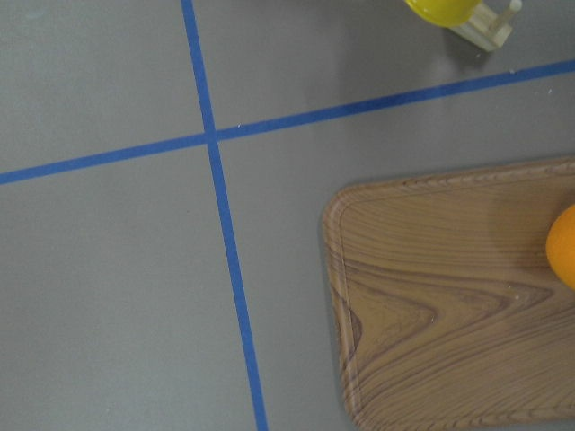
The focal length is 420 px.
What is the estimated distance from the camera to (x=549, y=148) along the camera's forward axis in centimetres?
37.0

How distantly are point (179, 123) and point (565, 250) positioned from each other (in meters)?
0.342

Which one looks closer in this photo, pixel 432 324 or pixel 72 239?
pixel 432 324

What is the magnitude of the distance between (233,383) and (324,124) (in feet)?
0.823

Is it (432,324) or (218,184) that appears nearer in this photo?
(432,324)

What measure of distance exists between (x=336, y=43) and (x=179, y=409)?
0.363 meters

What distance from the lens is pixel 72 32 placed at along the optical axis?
1.307 feet

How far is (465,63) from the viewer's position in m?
0.370

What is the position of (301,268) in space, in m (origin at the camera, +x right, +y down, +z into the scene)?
(0.013, 0.047, 0.377)

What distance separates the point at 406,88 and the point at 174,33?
22.0 cm

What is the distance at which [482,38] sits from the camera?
1.068 feet

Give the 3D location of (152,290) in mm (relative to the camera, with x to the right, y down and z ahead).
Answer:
(-125, 68, 387)

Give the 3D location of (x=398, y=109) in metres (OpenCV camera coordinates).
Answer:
(0.100, -0.097, 0.376)

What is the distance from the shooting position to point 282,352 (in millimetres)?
376

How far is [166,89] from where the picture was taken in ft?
1.284

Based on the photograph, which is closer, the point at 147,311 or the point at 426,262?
the point at 426,262

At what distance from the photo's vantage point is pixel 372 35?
0.373 meters

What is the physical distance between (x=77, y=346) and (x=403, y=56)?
1.315 ft

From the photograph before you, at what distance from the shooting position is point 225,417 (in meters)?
0.379

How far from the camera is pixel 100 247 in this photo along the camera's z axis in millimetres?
392

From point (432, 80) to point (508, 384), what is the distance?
0.270 meters
